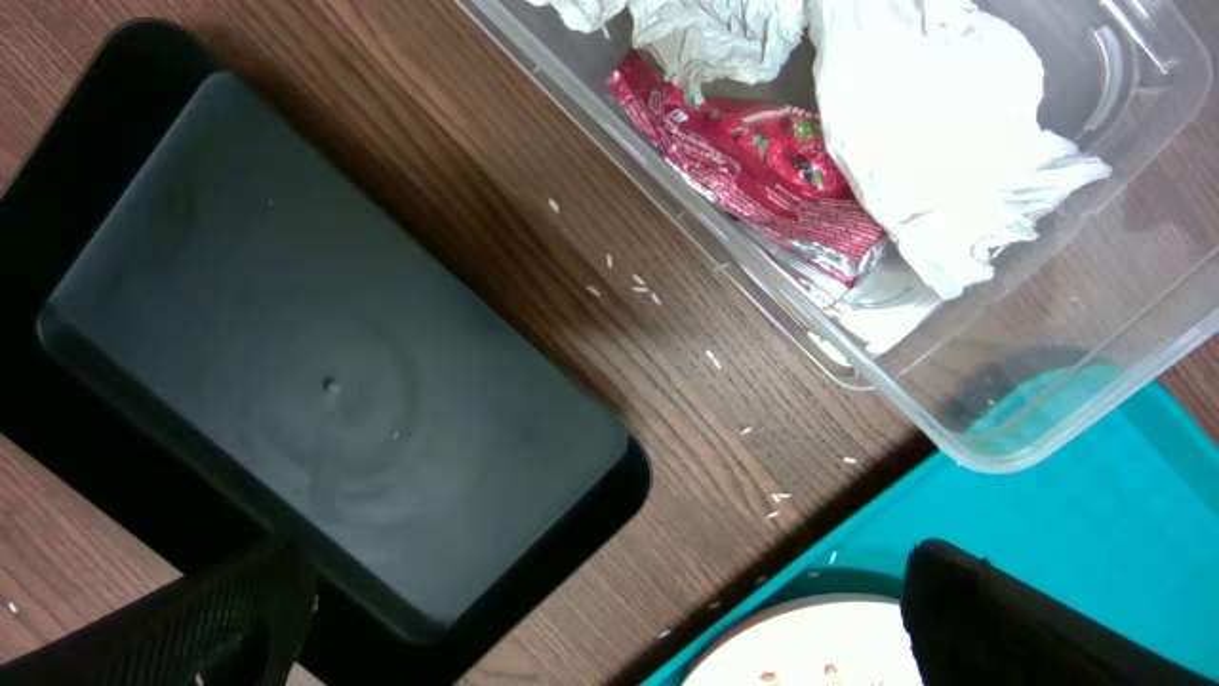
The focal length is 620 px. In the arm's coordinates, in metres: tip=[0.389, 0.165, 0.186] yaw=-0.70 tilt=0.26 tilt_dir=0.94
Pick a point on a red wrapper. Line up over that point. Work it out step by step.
Red wrapper: pixel (743, 149)
Where the gripper would land: (617, 337)
Offset right in the image ≈ 0.047 m
Offset up in the image ≈ 0.079 m
Image right, in the arm's axes = (cos(yaw), sin(yaw)) = (cos(-0.70), sin(-0.70)) = (0.765, -0.644)
Image up, in the arm's axes = (-sin(yaw), cos(yaw)) = (0.644, 0.765)
Move = offset right × image right + offset up × image up = 0.047 × (0.765, -0.644) + 0.079 × (0.644, 0.765) = (0.087, 0.030) m
Goal = tip + move = (0.389, 0.165) + (0.087, 0.030) = (0.476, 0.195) m
Distance to move = √(0.087² + 0.030²) = 0.092 m
Lined up before moving (within 0.02 m)? 0.092 ≥ 0.02, so no
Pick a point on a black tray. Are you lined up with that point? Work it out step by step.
Black tray: pixel (155, 492)
Where the gripper would land: (617, 337)
Offset right in the image ≈ -0.221 m
Offset up in the image ≈ -0.076 m
Image right, in the arm's axes = (cos(yaw), sin(yaw)) = (cos(-0.70), sin(-0.70)) = (0.765, -0.644)
Image up, in the arm's axes = (-sin(yaw), cos(yaw)) = (0.644, 0.765)
Move = offset right × image right + offset up × image up = -0.221 × (0.765, -0.644) + (-0.076) × (0.644, 0.765) = (-0.218, 0.084) m
Goal = tip + move = (0.389, 0.165) + (-0.218, 0.084) = (0.171, 0.249) m
Distance to move = √((-0.218)² + 0.084²) = 0.234 m
Lined up (within 0.02 m)? 0.234 ≥ 0.02, so no
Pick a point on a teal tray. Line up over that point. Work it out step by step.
Teal tray: pixel (1094, 524)
Where the gripper would land: (617, 337)
Offset right in the image ≈ 0.227 m
Offset up in the image ≈ -0.087 m
Image right, in the arm's axes = (cos(yaw), sin(yaw)) = (cos(-0.70), sin(-0.70)) = (0.765, -0.644)
Image up, in the arm's axes = (-sin(yaw), cos(yaw)) = (0.644, 0.765)
Move = offset right × image right + offset up × image up = 0.227 × (0.765, -0.644) + (-0.087) × (0.644, 0.765) = (0.118, -0.213) m
Goal = tip + move = (0.389, 0.165) + (0.118, -0.213) = (0.507, -0.048) m
Distance to move = √(0.118² + (-0.213)²) = 0.244 m
Lined up before moving (within 0.02 m)? 0.244 ≥ 0.02, so no
